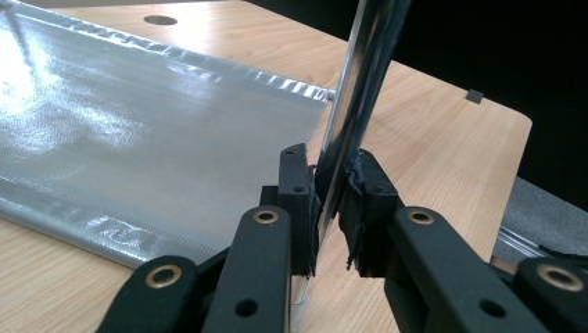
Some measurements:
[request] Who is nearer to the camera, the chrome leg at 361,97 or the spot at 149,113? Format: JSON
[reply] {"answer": "chrome leg at 361,97"}
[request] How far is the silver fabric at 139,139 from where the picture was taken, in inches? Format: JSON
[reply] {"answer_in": 9}
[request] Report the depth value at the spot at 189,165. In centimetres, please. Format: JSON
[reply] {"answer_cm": 22}
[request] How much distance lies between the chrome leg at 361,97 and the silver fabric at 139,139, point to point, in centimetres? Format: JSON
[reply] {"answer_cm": 21}
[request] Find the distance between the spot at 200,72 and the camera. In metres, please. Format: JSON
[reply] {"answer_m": 0.35}
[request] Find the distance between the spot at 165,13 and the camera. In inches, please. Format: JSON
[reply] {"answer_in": 20}
